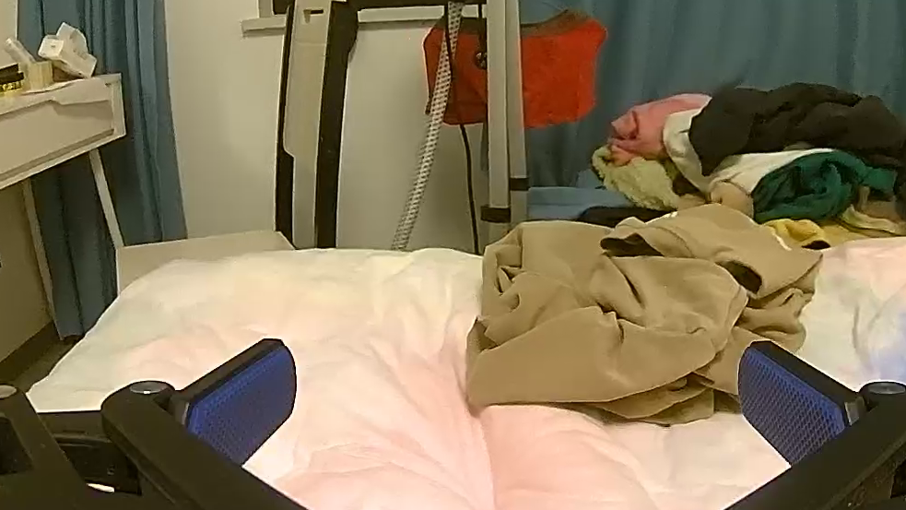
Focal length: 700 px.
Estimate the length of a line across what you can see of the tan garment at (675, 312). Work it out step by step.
Actual span ~ 24.2 cm
Edges: (482, 297), (800, 322)
Span in pixels = sqrt((800 - 482)**2 + (322 - 297)**2) = 319 px
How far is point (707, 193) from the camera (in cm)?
132.1
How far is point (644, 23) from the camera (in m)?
1.588
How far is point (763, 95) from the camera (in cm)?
128.3
